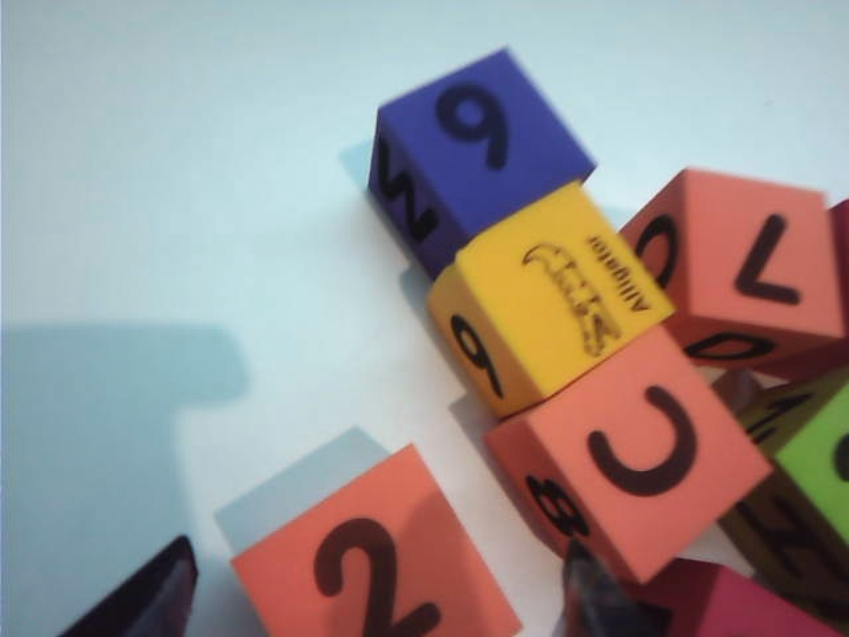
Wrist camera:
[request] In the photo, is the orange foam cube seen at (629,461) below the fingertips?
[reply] no
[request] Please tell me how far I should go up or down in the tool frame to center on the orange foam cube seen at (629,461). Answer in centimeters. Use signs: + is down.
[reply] 3.1
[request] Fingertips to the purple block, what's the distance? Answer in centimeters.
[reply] 12.8
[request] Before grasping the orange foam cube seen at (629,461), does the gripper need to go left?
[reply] no
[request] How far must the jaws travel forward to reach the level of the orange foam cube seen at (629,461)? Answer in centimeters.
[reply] 5.8
